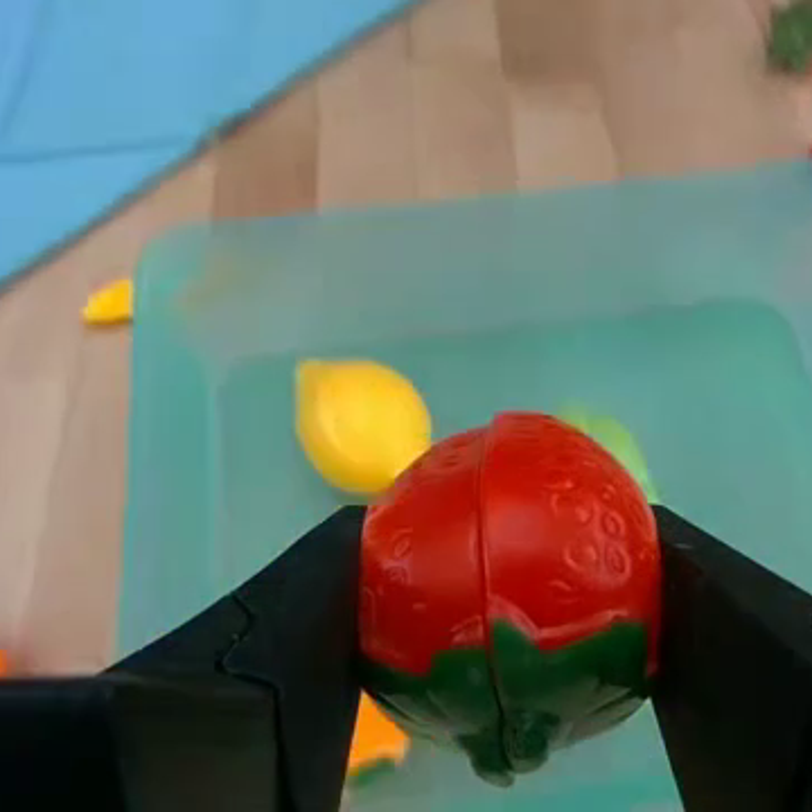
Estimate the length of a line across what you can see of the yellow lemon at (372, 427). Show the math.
Physical span ≈ 4.4 cm
Edges: (296, 427), (429, 427)
Apparent span = 429 - 296 = 133 px
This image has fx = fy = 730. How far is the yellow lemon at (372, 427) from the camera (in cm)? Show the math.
Distance = focal length · physical span / apparent span = 730 · 4.4 / 133 = 24.2 cm
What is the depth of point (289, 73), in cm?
36.3
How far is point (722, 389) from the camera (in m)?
0.285
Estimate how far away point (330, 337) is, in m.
0.291
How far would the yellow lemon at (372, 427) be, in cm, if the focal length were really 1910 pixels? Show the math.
Distance = focal length · physical span / apparent span = 1910 · 4.4 / 133 = 63.2 cm
